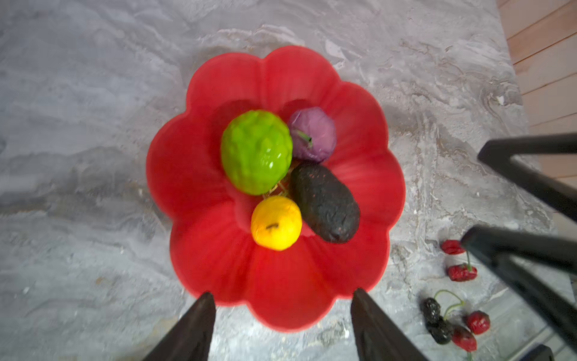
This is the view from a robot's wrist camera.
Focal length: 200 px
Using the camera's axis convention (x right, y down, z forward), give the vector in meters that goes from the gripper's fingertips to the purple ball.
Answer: (0.029, -0.106, 0.105)
